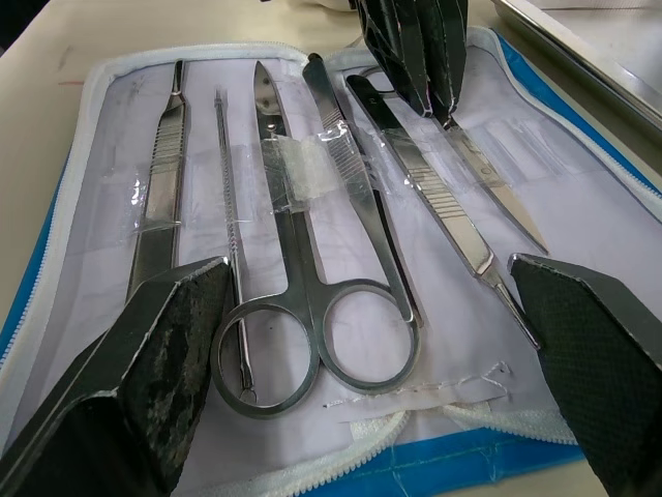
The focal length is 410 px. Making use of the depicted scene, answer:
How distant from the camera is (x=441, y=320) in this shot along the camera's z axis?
0.325 ft

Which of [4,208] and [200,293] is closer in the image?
[200,293]

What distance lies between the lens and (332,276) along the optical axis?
106mm

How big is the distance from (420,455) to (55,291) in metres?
0.092

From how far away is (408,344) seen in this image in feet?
0.313

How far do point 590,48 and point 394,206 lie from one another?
138 millimetres

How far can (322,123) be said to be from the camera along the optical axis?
0.150 meters

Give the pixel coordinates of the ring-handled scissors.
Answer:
[311,281]

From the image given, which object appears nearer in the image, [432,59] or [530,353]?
[530,353]

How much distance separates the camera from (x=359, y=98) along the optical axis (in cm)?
15.8

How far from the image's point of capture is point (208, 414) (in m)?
0.084

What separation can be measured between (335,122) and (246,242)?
6.0cm

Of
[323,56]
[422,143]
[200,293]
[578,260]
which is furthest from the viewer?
[323,56]

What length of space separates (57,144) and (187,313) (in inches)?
4.22

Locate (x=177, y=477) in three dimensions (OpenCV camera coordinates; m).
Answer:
(-0.026, 0.040, 0.069)

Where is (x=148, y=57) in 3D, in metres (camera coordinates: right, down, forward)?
(-0.081, -0.083, 0.178)

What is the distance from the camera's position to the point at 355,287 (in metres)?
0.104

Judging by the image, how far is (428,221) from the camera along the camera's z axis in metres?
0.118
